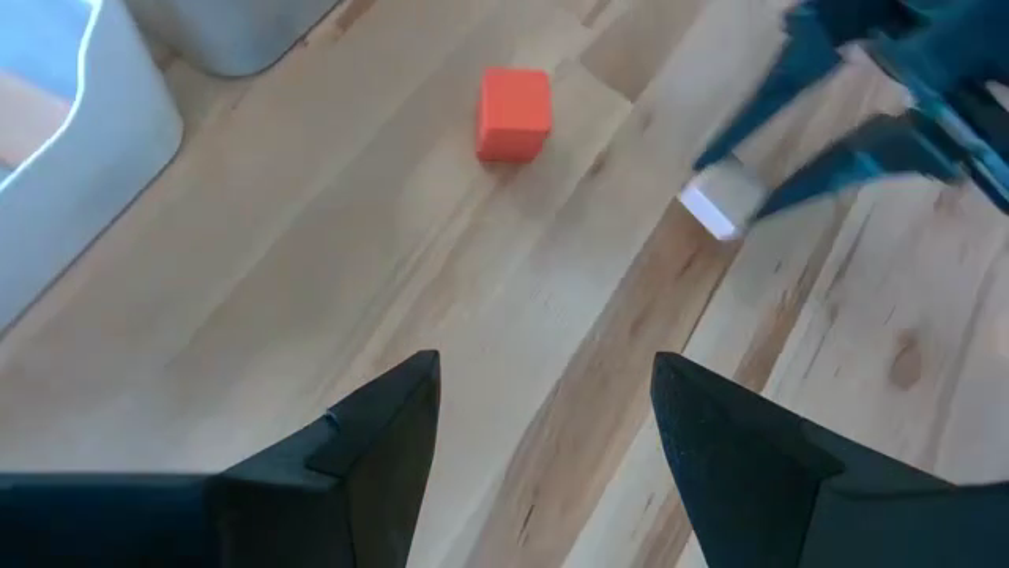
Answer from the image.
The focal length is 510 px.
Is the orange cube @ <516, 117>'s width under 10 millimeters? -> Nope
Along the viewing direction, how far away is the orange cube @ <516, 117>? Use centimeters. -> Approx. 22.2 centimeters
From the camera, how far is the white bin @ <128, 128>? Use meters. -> Approx. 0.182 meters
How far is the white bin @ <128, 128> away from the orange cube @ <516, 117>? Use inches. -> Approx. 5.8 inches
